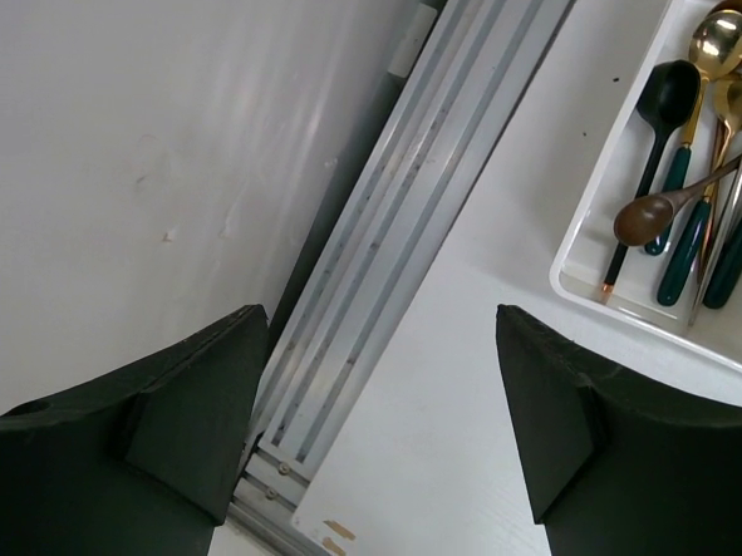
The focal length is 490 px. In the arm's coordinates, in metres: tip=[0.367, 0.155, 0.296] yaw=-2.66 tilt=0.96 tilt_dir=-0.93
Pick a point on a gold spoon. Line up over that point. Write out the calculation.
Gold spoon: at (721, 40)
Where the gripper would land: (462, 295)
Offset right in the picture ~ 0.193 m
Offset up in the picture ~ 0.185 m
Picture right, in the arm's axes = (cos(yaw), sin(yaw)) = (cos(-2.66), sin(-2.66)) = (-0.886, -0.463)
Picture up, in the arm's axes = (-sin(yaw), cos(yaw)) = (0.463, -0.886)
Move = offset right * picture right + offset up * picture up = 0.193 * (-0.886, -0.463) + 0.185 * (0.463, -0.886) = (-0.085, -0.253) m
Target = tip + move = (0.367, 0.155) + (-0.085, -0.253) = (0.282, -0.098) m
Distance to move = sqrt((-0.085)**2 + (-0.253)**2) = 0.267 m
Already lined up (within 0.02 m)? 0.267 >= 0.02, so no
